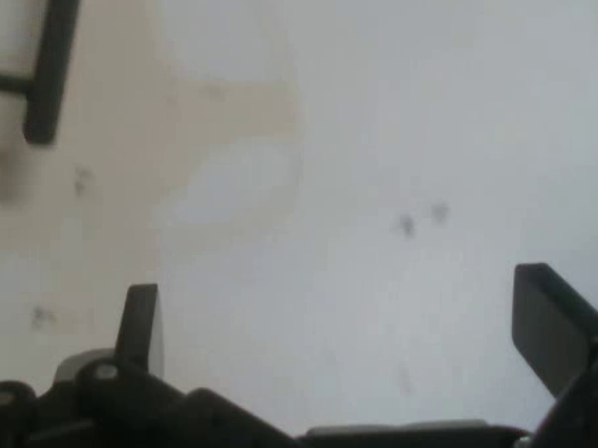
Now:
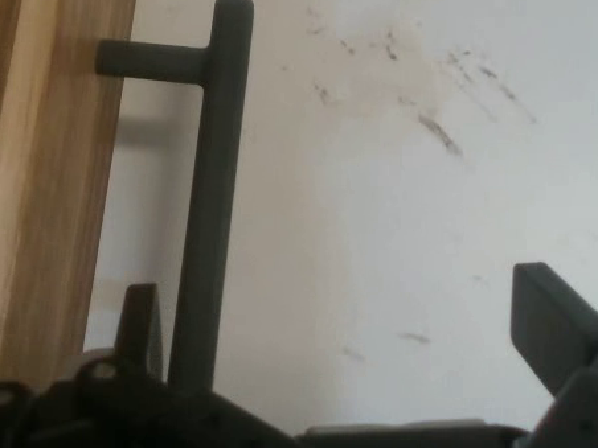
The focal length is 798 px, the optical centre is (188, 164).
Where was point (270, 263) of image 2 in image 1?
[115, 43]
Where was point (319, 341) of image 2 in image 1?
[147, 93]
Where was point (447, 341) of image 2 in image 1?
[235, 94]
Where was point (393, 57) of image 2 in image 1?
out of view
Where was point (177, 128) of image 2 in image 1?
out of view
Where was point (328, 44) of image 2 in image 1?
out of view
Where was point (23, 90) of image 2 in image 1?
out of view
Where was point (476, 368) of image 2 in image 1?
[254, 110]
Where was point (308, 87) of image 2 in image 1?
out of view
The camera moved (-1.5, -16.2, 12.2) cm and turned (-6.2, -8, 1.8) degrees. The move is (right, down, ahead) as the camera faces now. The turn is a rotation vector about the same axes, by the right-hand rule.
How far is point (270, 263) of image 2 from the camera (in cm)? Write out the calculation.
Same point in image 1: (115, 43)
Lens distortion: small
With the camera's turn undone = (115, 43) rotated by (6.2, 8, -1.8) degrees = (221, -46)
Shift in y = -46 − 263 = -309 px
Pixels from centre = -46 − 164 = -210 px
Depth = (focal length × move down − pixels from centre × move ahead) / shift = (798 × (-16.2) − (-210) × 12.2) / (-309) = (-12927.6 − (-2562)) / (-309) = -10365.6 / (-309) = 33.5 cm
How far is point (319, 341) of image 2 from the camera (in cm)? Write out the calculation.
Same point in image 1: (147, 93)
Lens distortion: small
With the camera's turn undone = (147, 93) rotated by (6.2, 8, -1.8) degrees = (255, 4)
Shift in y = 4 − 341 = -337 px
Pixels from centre = 4 − 164 = -160 px
Depth = (focal length × move down − pixels from centre × move ahead) / shift = (798 × (-16.2) − (-160) × 12.2) / (-337) = (-12927.6 − (-1952)) / (-337) = -10975.6 / (-337) = 32.6 cm
